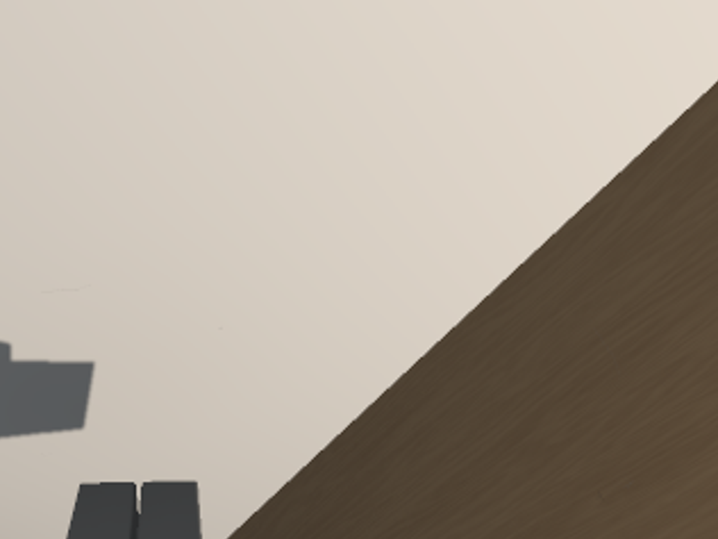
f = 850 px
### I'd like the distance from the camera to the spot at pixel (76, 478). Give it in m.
Around 0.177m

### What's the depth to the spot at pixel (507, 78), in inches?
Around 4.7in

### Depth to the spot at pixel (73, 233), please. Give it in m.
Around 0.121m

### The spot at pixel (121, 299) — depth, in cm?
Around 13.5cm

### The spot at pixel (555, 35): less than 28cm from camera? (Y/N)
Y

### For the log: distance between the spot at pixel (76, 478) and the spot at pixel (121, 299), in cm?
Around 6.3cm

